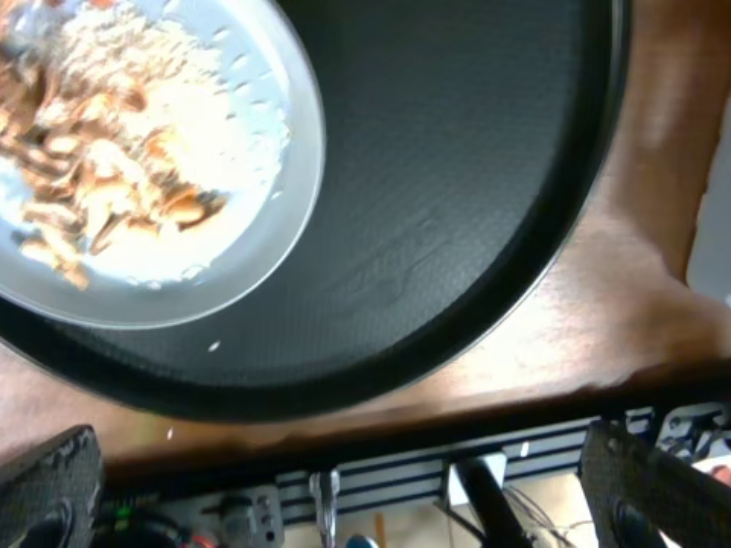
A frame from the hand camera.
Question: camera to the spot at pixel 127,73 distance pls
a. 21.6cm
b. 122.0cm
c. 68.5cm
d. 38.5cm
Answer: a. 21.6cm

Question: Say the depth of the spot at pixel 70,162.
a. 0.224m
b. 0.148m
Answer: a. 0.224m

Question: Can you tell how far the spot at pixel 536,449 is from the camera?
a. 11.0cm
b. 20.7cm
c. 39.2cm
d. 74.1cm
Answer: c. 39.2cm

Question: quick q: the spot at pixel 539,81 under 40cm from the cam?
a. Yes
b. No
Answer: a. Yes

